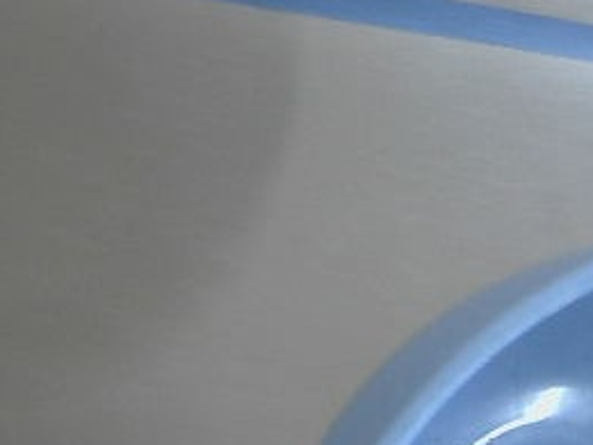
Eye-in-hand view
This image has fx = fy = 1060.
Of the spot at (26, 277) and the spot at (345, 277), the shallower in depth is the spot at (26, 277).
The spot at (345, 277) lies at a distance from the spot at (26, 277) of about 83 mm.
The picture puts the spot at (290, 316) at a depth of 272 mm.
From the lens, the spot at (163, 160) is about 248 mm away.
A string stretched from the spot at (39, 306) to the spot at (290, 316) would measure 65 mm.
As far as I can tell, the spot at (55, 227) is 240 mm from the camera.
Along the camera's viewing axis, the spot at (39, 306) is 243 mm out.
